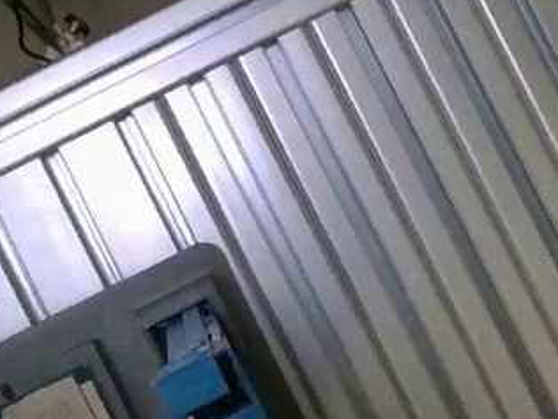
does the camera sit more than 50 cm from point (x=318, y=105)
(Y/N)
N

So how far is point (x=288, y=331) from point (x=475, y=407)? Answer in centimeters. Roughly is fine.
Approximately 10 cm

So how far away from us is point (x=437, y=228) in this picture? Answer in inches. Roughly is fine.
Approximately 14 in

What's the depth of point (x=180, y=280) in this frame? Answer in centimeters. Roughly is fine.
Approximately 32 cm

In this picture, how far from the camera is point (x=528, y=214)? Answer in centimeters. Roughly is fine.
Approximately 35 cm

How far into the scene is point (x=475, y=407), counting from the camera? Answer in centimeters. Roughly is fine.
Approximately 35 cm

